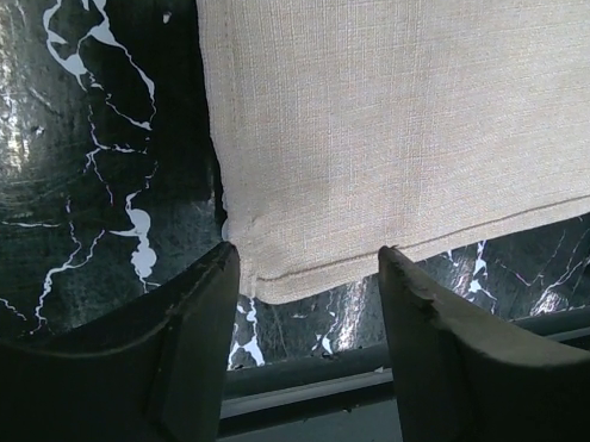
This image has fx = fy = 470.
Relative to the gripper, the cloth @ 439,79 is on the right.
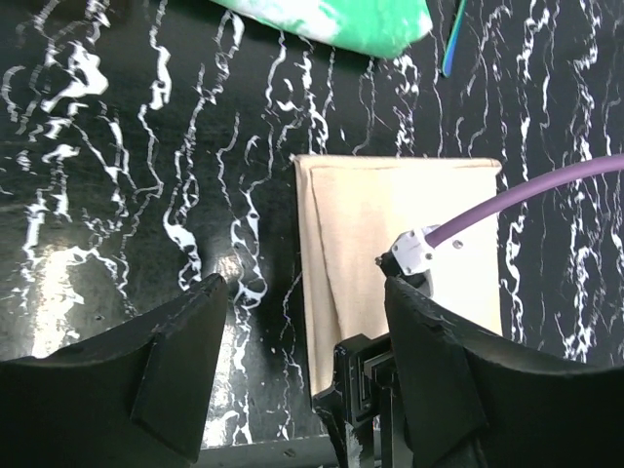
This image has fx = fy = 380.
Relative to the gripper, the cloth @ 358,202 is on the right.
